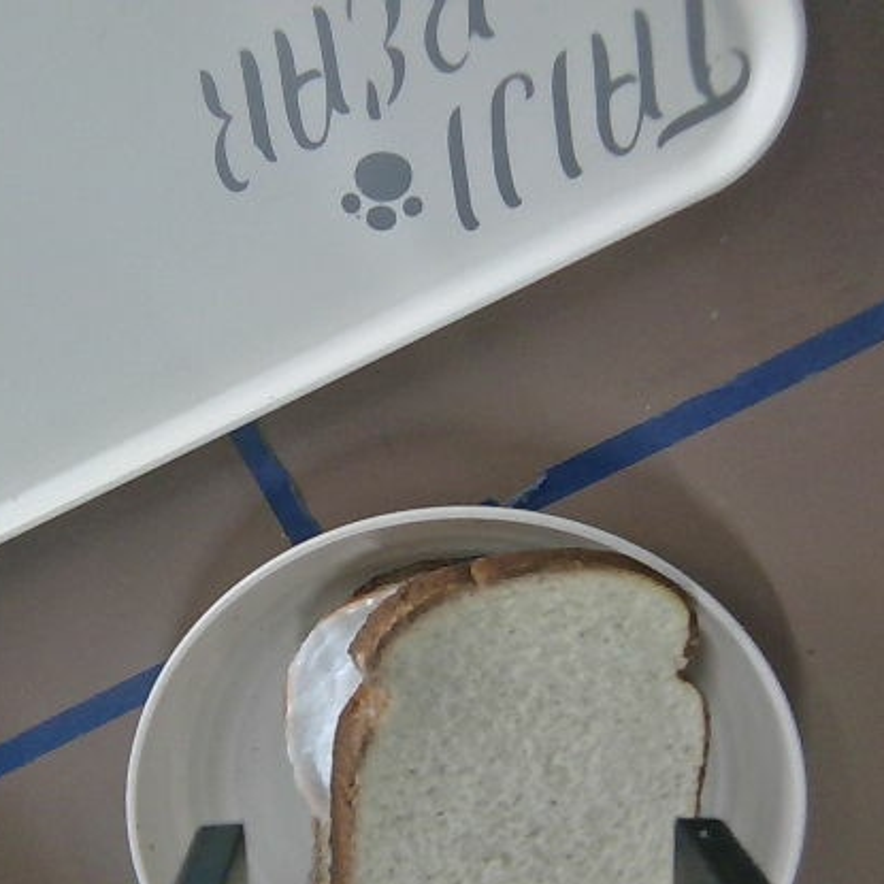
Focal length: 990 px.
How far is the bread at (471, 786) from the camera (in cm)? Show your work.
True size: about 10.4 cm
Opposite edges: (331, 786), (699, 786)
Apparent size = 699 - 331 = 368 px
Distance from the camera = focal length * true size / apparent size = 990 * 10.4 / 368 = 28.0 cm
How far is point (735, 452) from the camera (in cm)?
28.1
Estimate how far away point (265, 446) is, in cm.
28.7
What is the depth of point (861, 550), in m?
0.287
